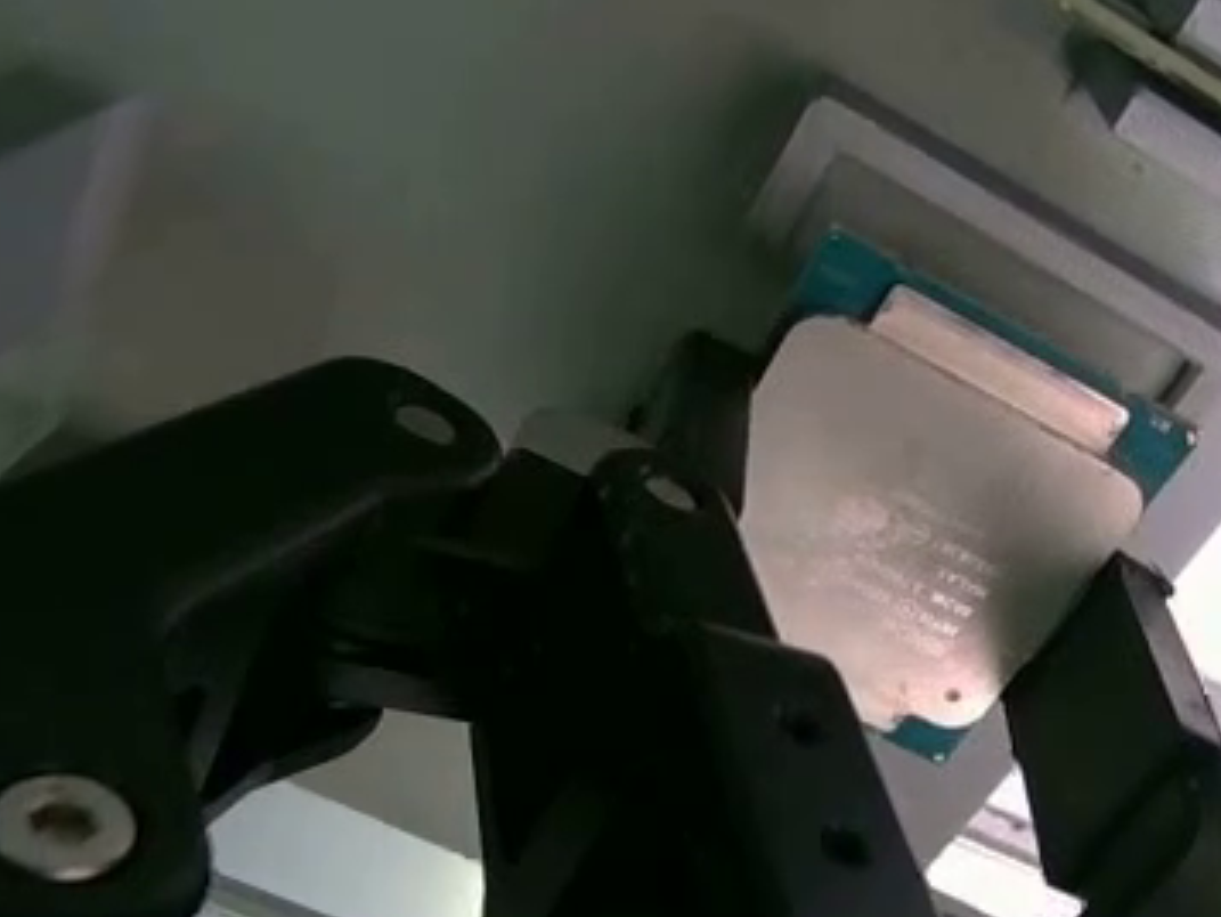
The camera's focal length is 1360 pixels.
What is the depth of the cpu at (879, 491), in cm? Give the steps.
Actual span ≈ 4.0 cm
Edges: (756, 423), (1073, 600)
Span in pixels = √((1073 - 756)² + (600 - 423)²) = 363 px
Depth = focal length × actual span / span in pixels = 1360 × 4.0 / 363 = 15.0 cm
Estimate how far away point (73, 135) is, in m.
0.150
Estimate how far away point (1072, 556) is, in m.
0.145
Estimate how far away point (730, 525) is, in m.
0.111
